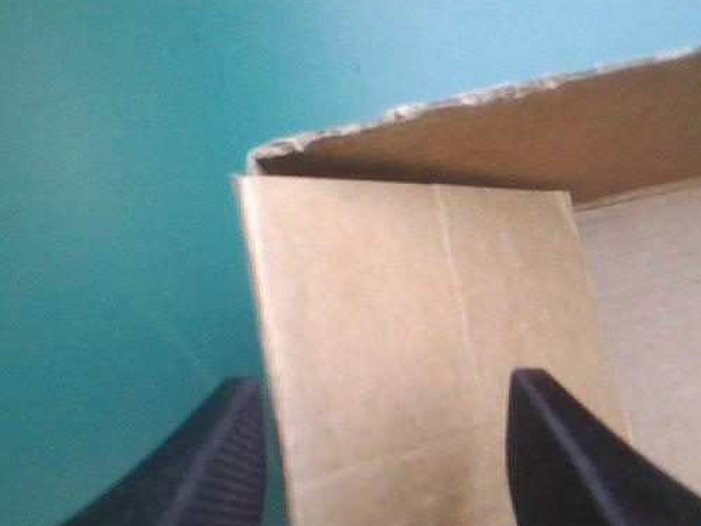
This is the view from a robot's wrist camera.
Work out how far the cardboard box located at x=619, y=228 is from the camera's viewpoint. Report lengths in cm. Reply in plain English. The cardboard box located at x=619, y=228 sits 21.7 cm from the camera.
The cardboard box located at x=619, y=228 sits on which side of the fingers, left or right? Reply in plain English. The side of the gripper that the cardboard box located at x=619, y=228 is on is the right.
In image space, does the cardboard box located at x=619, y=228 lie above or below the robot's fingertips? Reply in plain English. In the photo, the cardboard box located at x=619, y=228 is above the robot's fingertips.
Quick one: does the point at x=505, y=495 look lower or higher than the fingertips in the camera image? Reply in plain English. In the camera image, the point at x=505, y=495 appears lower than the fingertips.
